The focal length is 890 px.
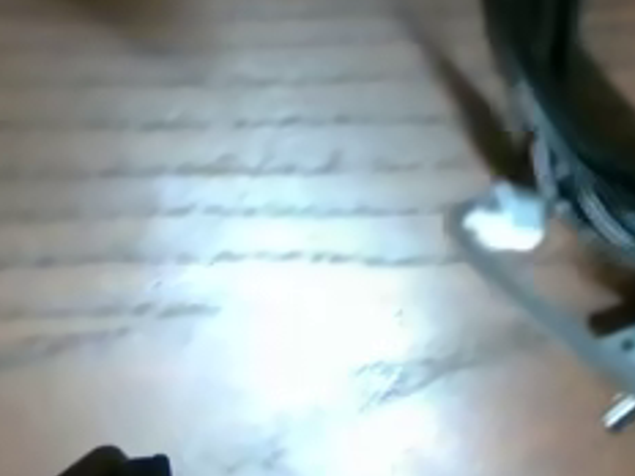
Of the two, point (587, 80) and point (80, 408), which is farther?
point (80, 408)

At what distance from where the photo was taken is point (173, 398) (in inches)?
6.72

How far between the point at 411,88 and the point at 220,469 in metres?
0.085

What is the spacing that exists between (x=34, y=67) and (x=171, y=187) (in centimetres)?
2.8

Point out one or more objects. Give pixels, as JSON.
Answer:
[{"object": "black cable", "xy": [625, 184]}]

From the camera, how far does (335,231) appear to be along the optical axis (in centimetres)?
15.7

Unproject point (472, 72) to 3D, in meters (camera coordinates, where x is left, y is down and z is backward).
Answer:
(-0.026, -0.027, -0.145)

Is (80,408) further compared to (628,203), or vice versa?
(80,408)

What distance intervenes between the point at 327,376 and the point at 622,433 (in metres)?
0.066

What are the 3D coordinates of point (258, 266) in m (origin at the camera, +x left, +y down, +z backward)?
(0.010, 0.005, -0.159)

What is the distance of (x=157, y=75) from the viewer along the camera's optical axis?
5.56 inches

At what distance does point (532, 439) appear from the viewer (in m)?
0.183

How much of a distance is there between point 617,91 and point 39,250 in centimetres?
10.1

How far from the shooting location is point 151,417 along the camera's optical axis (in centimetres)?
17.2

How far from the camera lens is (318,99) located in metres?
0.145

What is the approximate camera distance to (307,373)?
171 millimetres

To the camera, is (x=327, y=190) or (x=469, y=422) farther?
(x=469, y=422)

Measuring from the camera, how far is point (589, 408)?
0.594 ft
